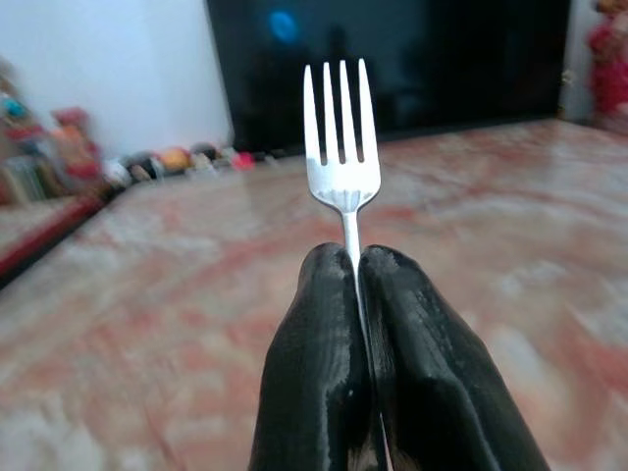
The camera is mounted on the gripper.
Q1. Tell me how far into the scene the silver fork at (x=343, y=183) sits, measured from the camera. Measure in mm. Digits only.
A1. 125

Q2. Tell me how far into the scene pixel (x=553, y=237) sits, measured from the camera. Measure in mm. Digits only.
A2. 375

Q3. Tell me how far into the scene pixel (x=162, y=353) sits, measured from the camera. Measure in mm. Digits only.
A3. 317

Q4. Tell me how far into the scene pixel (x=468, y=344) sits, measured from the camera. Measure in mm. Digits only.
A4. 64

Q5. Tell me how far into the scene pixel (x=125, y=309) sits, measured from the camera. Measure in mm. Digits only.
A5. 390

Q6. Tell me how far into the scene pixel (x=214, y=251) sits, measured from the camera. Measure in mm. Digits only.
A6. 475

